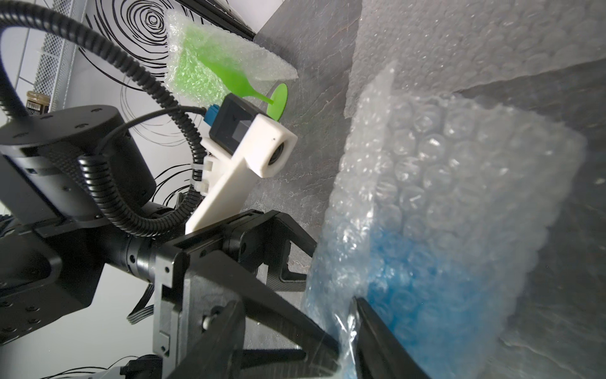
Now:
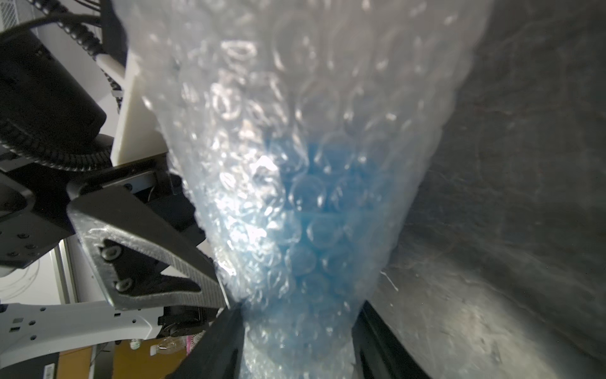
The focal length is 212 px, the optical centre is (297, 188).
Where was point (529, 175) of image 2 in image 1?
[543, 250]
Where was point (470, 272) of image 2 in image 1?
[507, 338]
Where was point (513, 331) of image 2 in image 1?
out of view
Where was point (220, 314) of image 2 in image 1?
moved
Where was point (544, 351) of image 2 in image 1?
out of view
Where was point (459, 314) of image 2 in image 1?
out of view
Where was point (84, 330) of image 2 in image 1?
out of view
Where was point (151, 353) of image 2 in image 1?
out of view
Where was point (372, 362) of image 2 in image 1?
on the gripper
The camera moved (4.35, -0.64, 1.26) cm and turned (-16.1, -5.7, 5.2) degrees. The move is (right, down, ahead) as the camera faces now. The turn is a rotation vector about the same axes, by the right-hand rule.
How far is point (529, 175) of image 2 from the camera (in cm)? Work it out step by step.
Match in image 1: (543, 250)
Lens distortion: small
With the camera's turn undone = (543, 250) rotated by (16.1, 5.7, -5.2) degrees = (593, 167)
Shift in x = 593 - 529 = 64 px
Pixels from centre = 593 - 297 = 296 px
Depth = (focal length * move right - pixels from centre * move ahead) / shift = (212 * 4.35 - 296 * 1.26) / 64 = (922.2 - 372.96) / 64 = 549.24 / 64 = 8.6 cm
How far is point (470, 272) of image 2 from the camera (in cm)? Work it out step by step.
Match in image 1: (507, 338)
Lens distortion: small, but non-square pixels can throw off triangulation
Estimated depth: about 10.0 cm
